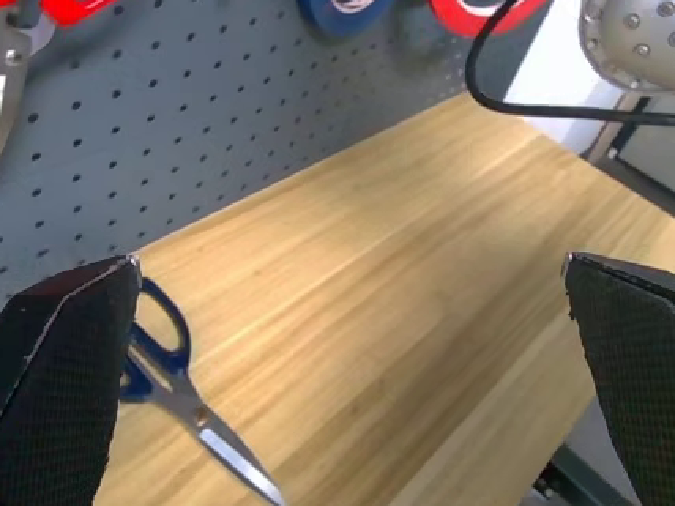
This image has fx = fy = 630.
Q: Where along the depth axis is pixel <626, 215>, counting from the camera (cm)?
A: Approx. 60.9 cm
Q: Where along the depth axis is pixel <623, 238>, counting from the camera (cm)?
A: Approx. 57.6 cm
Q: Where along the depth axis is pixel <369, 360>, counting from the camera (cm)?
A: Approx. 41.4 cm
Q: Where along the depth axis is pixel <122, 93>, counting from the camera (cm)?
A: Approx. 32.6 cm
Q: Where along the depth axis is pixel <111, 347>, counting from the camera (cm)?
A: Approx. 8.9 cm
